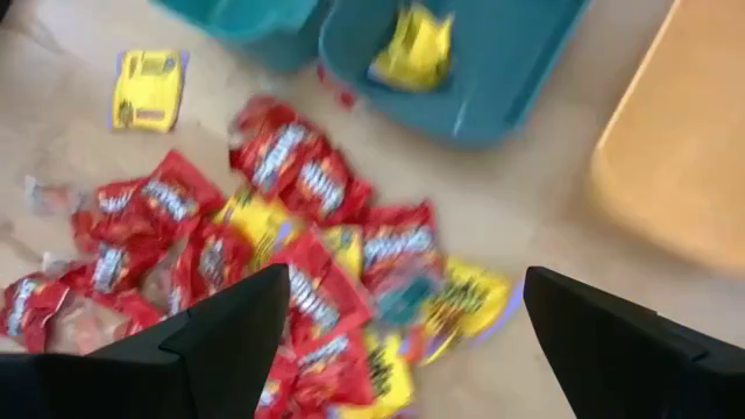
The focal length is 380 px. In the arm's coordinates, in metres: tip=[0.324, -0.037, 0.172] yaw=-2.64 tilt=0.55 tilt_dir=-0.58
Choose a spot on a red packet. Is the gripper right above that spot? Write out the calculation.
Red packet: at (35, 296)
Spot straight below the gripper: (454, 266)
Error right in the picture ≈ -0.383 m
Error up in the picture ≈ -0.032 m
Picture right, in the arm's axes = (cos(yaw), sin(yaw)) = (cos(-2.64), sin(-2.64)) = (-0.877, -0.481)
Picture up, in the arm's axes = (-sin(yaw), cos(yaw)) = (0.481, -0.877)
Move = error right × picture right + error up × picture up = -0.383 × (-0.877, -0.481) + (-0.032) × (0.481, -0.877) = (0.320, 0.212) m
Target = tip + move = (0.324, -0.037) + (0.320, 0.212) = (0.644, 0.175) m
Distance to move = √(0.320² + 0.212²) = 0.384 m
Lined up (within 0.02 m)? 0.384 ≥ 0.02, so no
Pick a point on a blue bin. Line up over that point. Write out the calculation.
Blue bin: at (268, 28)
Spot straight below the gripper: (454, 266)
Error right in the picture ≈ -0.118 m
Error up in the picture ≈ 0.162 m
Picture right, in the arm's axes = (cos(yaw), sin(yaw)) = (cos(-2.64), sin(-2.64)) = (-0.877, -0.481)
Picture up, in the arm's axes = (-sin(yaw), cos(yaw)) = (0.481, -0.877)
Move = error right × picture right + error up × picture up = -0.118 × (-0.877, -0.481) + 0.162 × (0.481, -0.877) = (0.181, -0.085) m
Target = tip + move = (0.324, -0.037) + (0.181, -0.085) = (0.505, -0.122) m
Distance to move = √(0.181² + (-0.085)²) = 0.200 m
Already lined up (within 0.02 m)? 0.200 ≥ 0.02, so no
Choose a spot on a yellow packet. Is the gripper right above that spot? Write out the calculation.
Yellow packet: at (151, 69)
Spot straight below the gripper: (454, 266)
Error right in the picture ≈ -0.283 m
Error up in the picture ≈ 0.186 m
Picture right, in the arm's axes = (cos(yaw), sin(yaw)) = (cos(-2.64), sin(-2.64)) = (-0.877, -0.481)
Picture up, in the arm's axes = (-sin(yaw), cos(yaw)) = (0.481, -0.877)
Move = error right × picture right + error up × picture up = -0.283 × (-0.877, -0.481) + 0.186 × (0.481, -0.877) = (0.338, -0.027) m
Target = tip + move = (0.324, -0.037) + (0.338, -0.027) = (0.662, -0.064) m
Distance to move = √(0.338² + (-0.027)²) = 0.339 m
Lined up (within 0.02 m)? 0.339 ≥ 0.02, so no
